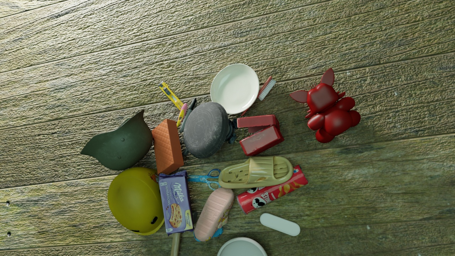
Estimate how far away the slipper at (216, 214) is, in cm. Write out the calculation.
Edge pixels: (227, 188), (202, 241)
True size parallel to the image plane ~ 19.8 cm
Apparent size = sqrt((227 - 202)**2 + (241 - 188)**2) = 59 px
Focal length ~ 330 px
Distance from the camera = focal length * true size / apparent size = 330 * 19.8 / 59 = 110.7 cm
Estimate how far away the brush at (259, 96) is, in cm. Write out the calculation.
Edge pixels: (271, 76), (241, 116)
True size parallel to the image plane ~ 17.5 cm
Apparent size = sqrt((271 - 241)**2 + (116 - 76)**2) = 50 px
Distance from the camera = focal length * true size / apparent size = 330 * 17.5 / 50 = 115.5 cm
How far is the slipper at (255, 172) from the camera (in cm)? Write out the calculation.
Edge pixels: (218, 176), (293, 168)
True size parallel to the image plane ~ 24.5 cm
Apparent size = sqrt((293 - 218)**2 + (176 - 168)**2) = 75 px
Distance from the camera = focal length * true size / apparent size = 330 * 24.5 / 75 = 107.8 cm
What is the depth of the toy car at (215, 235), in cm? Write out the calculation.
Edge pixels: (194, 237), (223, 231)
True size parallel to the image plane ~ 10.4 cm
Apparent size = sqrt((223 - 194)**2 + (237 - 231)**2) = 30 px
Distance from the camera = focal length * true size / apparent size = 330 * 10.4 / 30 = 114.4 cm
